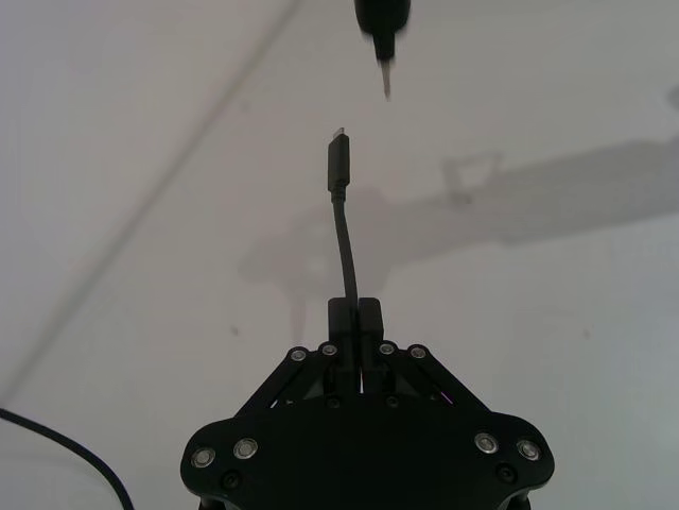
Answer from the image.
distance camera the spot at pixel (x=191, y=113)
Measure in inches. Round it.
Seen from the camera, the spot at pixel (x=191, y=113) lies at a depth of 19 in.
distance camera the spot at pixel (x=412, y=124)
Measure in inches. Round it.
Seen from the camera, the spot at pixel (x=412, y=124) lies at a depth of 15 in.
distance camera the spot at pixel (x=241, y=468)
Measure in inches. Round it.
Seen from the camera, the spot at pixel (x=241, y=468) lies at a depth of 4 in.
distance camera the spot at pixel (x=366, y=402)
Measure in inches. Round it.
Seen from the camera, the spot at pixel (x=366, y=402) lies at a depth of 4 in.
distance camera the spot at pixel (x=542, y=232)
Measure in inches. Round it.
Seen from the camera, the spot at pixel (x=542, y=232) lies at a depth of 11 in.
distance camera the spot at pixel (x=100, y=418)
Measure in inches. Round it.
Seen from the camera, the spot at pixel (x=100, y=418) lies at a depth of 11 in.
